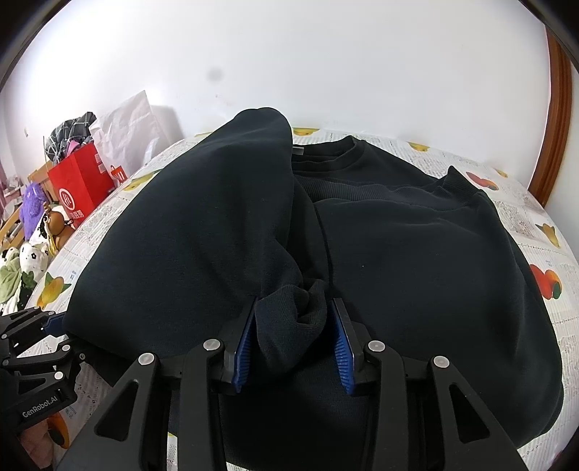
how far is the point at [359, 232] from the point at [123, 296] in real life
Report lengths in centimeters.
Approximately 15.8 cm.

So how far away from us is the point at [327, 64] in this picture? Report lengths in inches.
Approximately 13.5 in.

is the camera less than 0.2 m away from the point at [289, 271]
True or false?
True.

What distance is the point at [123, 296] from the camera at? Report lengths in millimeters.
Approximately 104 mm.

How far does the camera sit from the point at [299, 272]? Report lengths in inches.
Approximately 4.9 in.

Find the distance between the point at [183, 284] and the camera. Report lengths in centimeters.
Approximately 11.5 cm.

